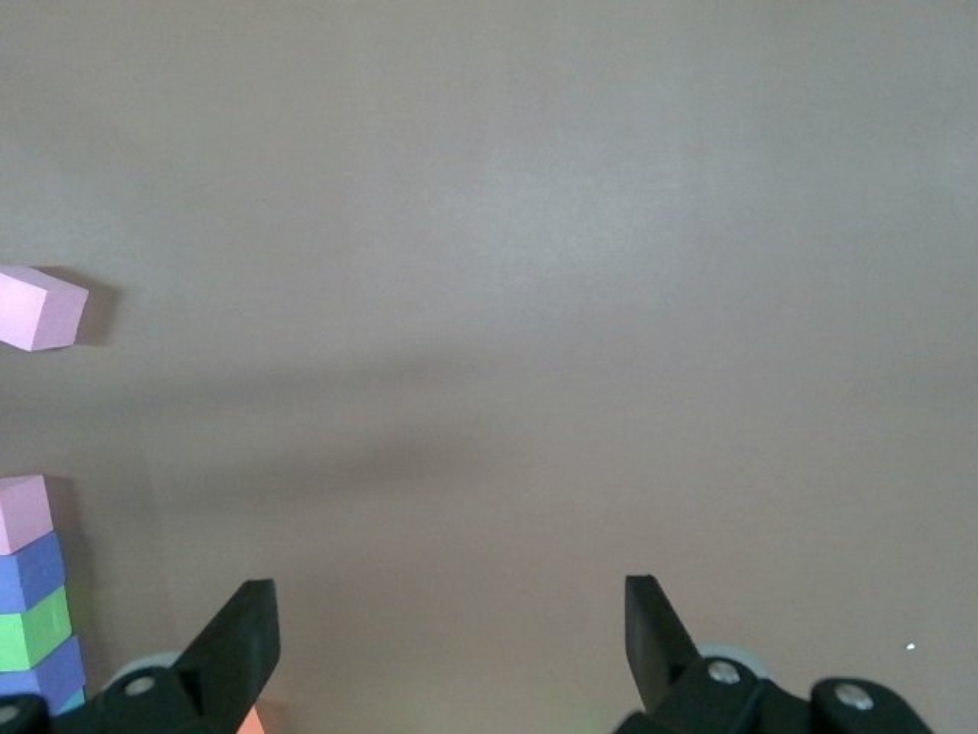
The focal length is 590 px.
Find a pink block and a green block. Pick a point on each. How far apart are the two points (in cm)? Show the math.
Pink block: at (42, 306), depth ≈ 53.1 cm
Green block: at (32, 633), depth ≈ 58.1 cm
Gap across the image ≈ 32.2 cm
Depth gap = 58.1 - 53.1 = 5.0 cm
Total distance = sqrt(gap across the image^2 + depth gap^2) = sqrt(32.2^2 + 5.0^2) = 32.6 cm
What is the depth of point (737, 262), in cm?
60.9
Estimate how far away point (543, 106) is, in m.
0.58
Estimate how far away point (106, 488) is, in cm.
61.8
